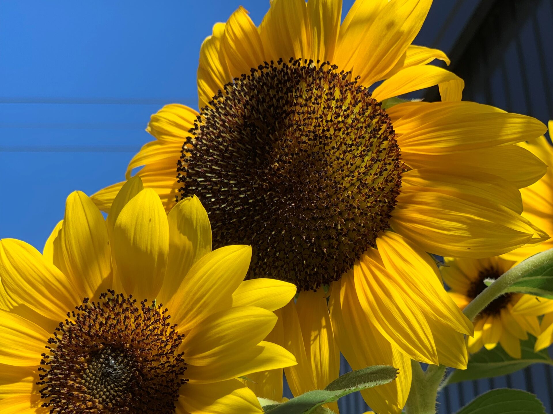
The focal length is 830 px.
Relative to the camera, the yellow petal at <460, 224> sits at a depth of thirty-nine centimetres.
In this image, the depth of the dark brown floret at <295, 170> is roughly forty centimetres.
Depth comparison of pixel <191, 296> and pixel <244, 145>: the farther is pixel <244, 145>.
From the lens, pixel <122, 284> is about thirty-five centimetres away.
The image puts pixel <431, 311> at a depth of thirty-seven centimetres.
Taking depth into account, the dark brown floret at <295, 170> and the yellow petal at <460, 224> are eight centimetres apart.
